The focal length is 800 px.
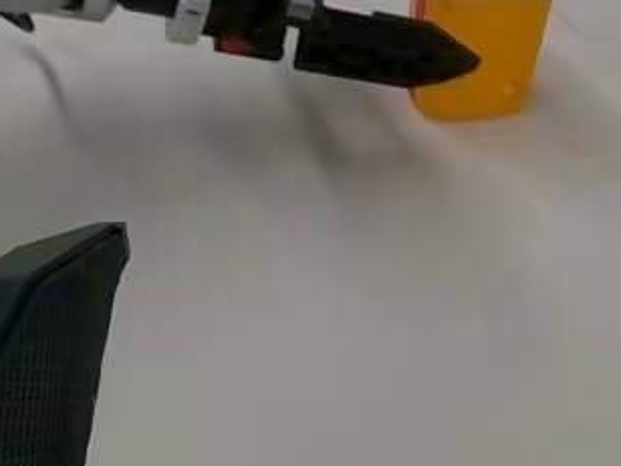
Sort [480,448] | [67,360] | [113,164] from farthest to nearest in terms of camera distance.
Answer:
[113,164] → [480,448] → [67,360]

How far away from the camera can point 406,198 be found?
32.3 cm

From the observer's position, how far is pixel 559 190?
1.085 feet

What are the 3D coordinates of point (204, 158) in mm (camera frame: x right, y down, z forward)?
(-44, -32, 338)

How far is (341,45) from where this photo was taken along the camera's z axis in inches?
11.68

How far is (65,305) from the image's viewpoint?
0.270ft

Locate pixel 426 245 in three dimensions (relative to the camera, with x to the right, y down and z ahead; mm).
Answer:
(45, 4, 305)

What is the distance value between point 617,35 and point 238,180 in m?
0.23

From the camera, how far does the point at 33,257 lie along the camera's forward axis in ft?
0.28

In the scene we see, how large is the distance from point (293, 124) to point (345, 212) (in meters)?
0.06

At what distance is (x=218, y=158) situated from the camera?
33.8 centimetres

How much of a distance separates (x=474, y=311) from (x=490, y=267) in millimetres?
24

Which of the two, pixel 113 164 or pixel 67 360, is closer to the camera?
pixel 67 360

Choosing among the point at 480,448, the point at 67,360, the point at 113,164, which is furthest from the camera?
the point at 113,164

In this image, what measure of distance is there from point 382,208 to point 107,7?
0.13 meters

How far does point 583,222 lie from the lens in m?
0.32

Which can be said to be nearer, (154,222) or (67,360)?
(67,360)

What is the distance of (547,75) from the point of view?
391 mm

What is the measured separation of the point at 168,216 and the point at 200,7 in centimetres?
8.2

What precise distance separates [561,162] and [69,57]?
24.1 centimetres

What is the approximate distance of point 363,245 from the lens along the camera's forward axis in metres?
0.30

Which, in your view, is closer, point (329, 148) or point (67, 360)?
point (67, 360)

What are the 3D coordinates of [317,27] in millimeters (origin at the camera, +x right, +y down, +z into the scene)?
(3, -76, 290)
